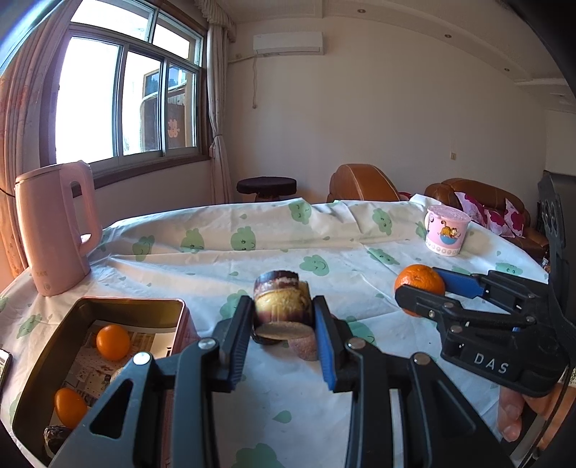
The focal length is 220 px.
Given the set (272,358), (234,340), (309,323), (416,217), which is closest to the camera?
(234,340)

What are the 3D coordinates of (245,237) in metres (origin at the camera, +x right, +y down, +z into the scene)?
(-0.063, -0.016, 0.382)

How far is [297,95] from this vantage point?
2.035m

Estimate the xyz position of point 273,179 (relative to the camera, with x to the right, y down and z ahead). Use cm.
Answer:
(-8.2, -70.6, 223.6)

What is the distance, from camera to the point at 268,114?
7.114 feet

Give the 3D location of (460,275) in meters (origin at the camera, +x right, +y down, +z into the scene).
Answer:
(0.150, 0.024, 0.139)

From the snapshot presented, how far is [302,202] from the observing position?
43.9cm

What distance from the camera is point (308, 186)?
246.2cm

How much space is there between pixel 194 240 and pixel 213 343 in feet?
1.070

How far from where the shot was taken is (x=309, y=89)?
1.985 m

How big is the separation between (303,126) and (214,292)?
2.396m

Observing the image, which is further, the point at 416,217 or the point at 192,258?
the point at 416,217

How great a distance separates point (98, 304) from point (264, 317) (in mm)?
214

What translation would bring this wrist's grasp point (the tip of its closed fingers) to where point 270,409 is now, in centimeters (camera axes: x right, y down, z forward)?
(-0.8, 9.1, 0.6)

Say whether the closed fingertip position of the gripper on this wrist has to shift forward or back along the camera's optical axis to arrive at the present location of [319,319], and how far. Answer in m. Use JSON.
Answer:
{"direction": "back", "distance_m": 0.035}

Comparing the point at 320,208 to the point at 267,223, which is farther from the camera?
the point at 320,208

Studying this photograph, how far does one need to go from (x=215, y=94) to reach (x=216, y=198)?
1.150 meters

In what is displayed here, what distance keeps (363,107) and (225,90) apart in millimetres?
1595

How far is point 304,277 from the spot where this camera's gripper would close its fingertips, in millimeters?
176

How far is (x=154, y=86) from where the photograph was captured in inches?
47.86

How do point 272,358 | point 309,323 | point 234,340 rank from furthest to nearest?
point 272,358, point 309,323, point 234,340

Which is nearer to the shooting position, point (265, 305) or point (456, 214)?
point (265, 305)

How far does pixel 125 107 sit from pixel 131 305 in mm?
1603

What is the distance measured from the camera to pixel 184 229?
373 millimetres

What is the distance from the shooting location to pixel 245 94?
81.95 inches

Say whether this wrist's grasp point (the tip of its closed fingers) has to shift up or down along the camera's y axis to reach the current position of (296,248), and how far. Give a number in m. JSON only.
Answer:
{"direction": "up", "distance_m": 0.031}

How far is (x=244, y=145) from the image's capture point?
2.344 meters
